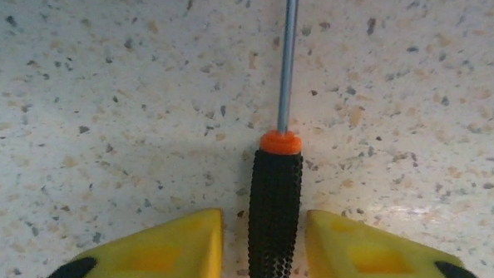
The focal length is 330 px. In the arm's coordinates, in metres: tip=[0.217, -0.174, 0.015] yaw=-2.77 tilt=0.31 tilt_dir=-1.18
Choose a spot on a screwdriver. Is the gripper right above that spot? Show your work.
Screwdriver: pixel (277, 171)
Spot straight below the gripper: (263, 226)
Error right in the image ≈ 0.004 m
Error up in the image ≈ 0.020 m
Image right, in the arm's axes = (cos(yaw), sin(yaw)) = (cos(-2.77), sin(-2.77)) = (-0.932, -0.363)
Image up, in the arm's axes = (-sin(yaw), cos(yaw)) = (0.363, -0.932)
Move = error right · image right + error up · image up = 0.004 · (-0.932, -0.363) + 0.020 · (0.363, -0.932) = (0.004, -0.020) m
New position = tip + move = (0.217, -0.174) + (0.004, -0.020) = (0.221, -0.194) m
Length of the move = √(0.004² + (-0.020)²) = 0.02040 m
Lined up (within 0.02 m)? 0.02040 ≥ 0.02, so no
